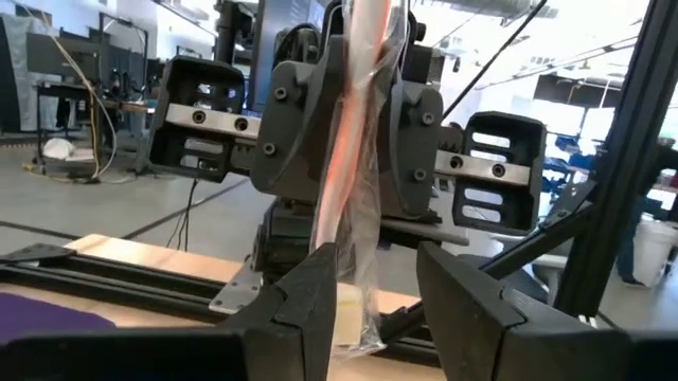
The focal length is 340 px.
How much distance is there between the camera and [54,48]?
3558 mm

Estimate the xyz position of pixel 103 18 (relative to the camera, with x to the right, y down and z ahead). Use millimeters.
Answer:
(-3021, -2224, 4296)

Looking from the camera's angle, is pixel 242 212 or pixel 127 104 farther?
pixel 127 104

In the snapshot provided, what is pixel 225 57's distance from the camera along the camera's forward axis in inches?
37.57

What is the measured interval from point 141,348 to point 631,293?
407.6cm

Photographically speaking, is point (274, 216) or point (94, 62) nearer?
point (274, 216)

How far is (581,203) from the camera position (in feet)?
1.229

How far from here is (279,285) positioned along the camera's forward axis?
75 mm

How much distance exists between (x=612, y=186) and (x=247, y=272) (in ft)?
1.581

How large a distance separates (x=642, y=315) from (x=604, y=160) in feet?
10.531

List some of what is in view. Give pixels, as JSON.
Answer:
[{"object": "clear wrapper", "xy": [355, 126]}]

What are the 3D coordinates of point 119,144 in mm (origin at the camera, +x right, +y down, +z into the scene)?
(-2807, -624, 4288)

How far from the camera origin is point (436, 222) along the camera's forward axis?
822 millimetres

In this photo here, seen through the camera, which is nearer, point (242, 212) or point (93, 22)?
point (242, 212)

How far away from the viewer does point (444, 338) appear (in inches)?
3.30

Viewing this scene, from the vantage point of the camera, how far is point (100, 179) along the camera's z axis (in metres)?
3.772

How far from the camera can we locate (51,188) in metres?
3.281

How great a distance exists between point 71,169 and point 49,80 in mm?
973
